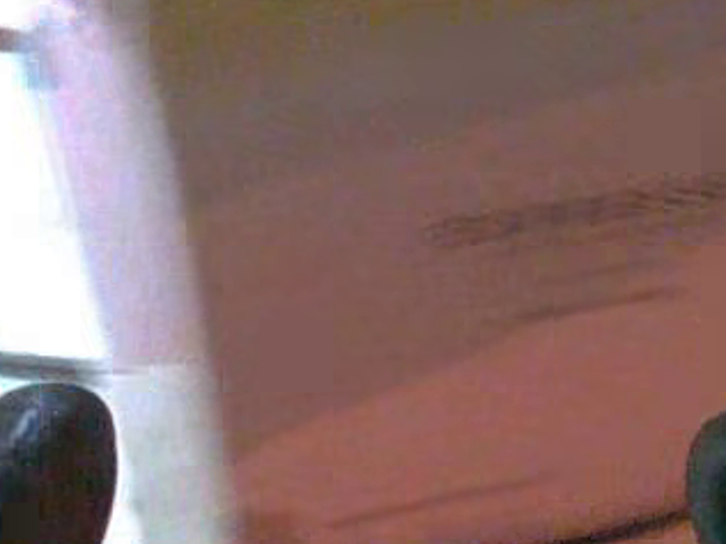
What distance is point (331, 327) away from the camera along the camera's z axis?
1.261 feet

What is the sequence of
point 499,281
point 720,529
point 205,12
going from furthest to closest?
1. point 499,281
2. point 205,12
3. point 720,529

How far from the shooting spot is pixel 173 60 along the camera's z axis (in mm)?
323

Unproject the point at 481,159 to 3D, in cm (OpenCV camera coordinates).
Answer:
(4.6, -4.3, 37.0)

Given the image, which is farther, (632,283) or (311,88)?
(632,283)

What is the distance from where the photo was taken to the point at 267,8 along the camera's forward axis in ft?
1.059

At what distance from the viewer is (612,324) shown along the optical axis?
0.422 meters

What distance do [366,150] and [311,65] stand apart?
0.039 m

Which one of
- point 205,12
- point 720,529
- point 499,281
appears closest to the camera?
point 720,529

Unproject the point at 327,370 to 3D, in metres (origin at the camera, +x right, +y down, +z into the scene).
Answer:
(-0.015, 0.042, 0.394)

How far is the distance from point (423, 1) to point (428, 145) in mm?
53

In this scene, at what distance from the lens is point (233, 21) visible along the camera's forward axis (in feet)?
1.057

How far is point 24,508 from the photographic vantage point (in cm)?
7.6

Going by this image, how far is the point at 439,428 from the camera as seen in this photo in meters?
0.422

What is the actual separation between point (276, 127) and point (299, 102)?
1.2cm

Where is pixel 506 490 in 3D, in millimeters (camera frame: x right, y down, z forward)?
(69, 106, 449)

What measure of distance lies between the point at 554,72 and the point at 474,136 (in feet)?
0.125

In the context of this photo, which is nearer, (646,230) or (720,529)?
(720,529)

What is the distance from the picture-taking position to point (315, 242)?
36.7 cm

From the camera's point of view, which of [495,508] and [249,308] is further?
[495,508]

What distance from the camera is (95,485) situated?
9.5 centimetres

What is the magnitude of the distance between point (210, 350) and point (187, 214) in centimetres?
5.9

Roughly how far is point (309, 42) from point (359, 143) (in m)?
0.042
